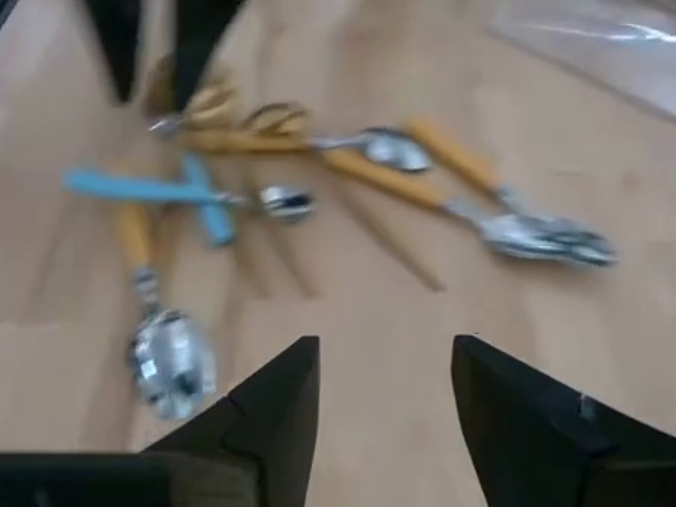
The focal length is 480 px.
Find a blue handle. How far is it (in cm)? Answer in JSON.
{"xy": [124, 188], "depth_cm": 30.1}
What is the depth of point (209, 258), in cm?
30.9
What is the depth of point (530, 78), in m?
0.452
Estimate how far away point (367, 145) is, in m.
0.368
